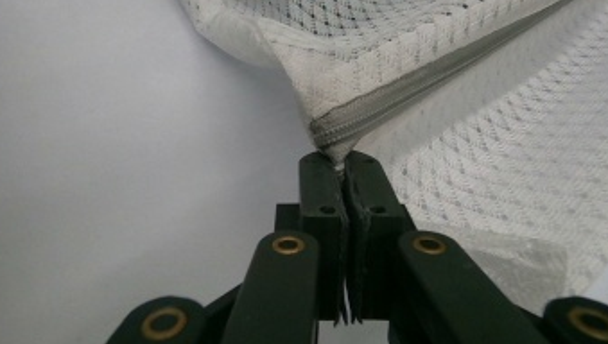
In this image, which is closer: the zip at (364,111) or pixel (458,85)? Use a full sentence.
Depth-wise, of the zip at (364,111) and pixel (458,85), the nearer is the zip at (364,111).
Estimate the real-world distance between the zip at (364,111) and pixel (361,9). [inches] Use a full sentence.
The Euclidean distance from the zip at (364,111) to pixel (361,9) measures 3.9in.
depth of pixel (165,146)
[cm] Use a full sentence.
Pixel (165,146) is at a depth of 14.8cm.
